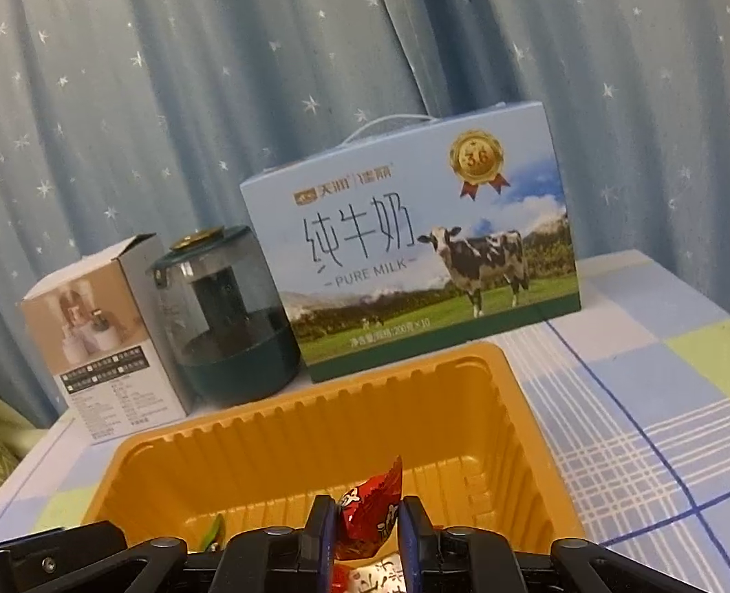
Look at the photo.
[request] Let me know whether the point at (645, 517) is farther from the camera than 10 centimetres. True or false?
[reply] true
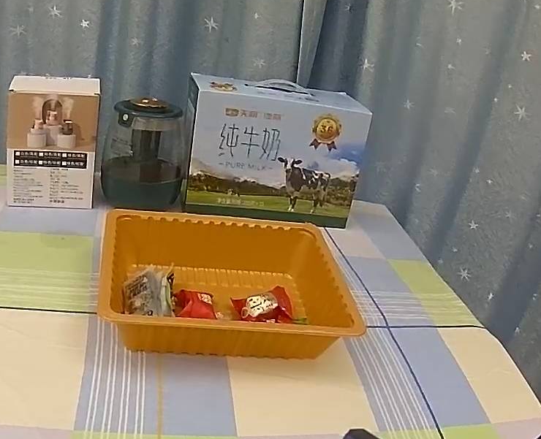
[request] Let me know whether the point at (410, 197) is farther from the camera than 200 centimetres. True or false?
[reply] false
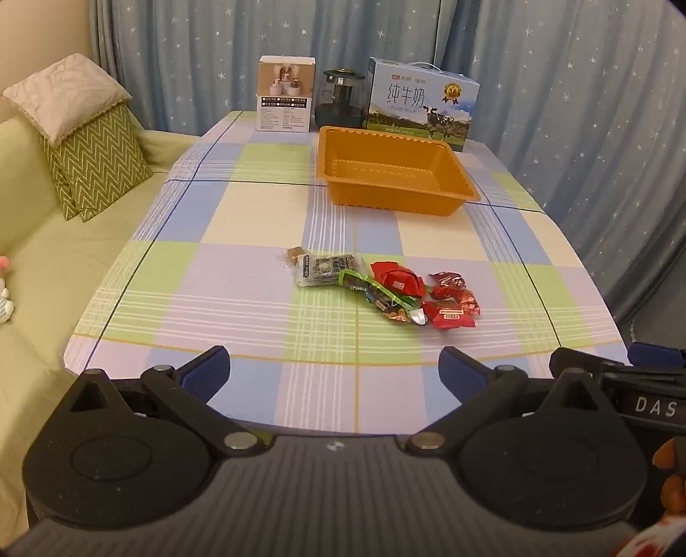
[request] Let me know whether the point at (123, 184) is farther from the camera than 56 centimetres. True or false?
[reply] true
